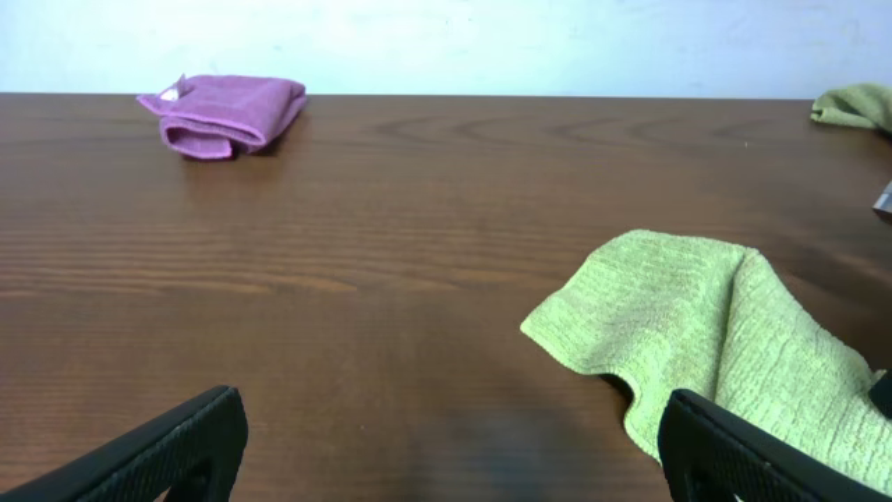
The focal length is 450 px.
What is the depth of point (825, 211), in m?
0.415
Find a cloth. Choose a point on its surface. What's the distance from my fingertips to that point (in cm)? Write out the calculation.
Where the fingertips would meet: pixel (445, 412), depth: about 9.5 cm
Cloth: pixel (220, 110), depth: about 43.8 cm
Ahead = object depth - fingertip depth = 43.8 - 9.5 = 34.3 cm
Right of the fingertips: about -22.2 cm
Down from the fingertips: about -17.1 cm
Total distance = sqrt(ahead^2 + right^2 + down^2) = sqrt(34.3^2 + (-22.2)^2 + (-17.1)^2) = 44.3 cm
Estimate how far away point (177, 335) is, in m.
0.288
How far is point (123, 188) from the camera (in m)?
0.413
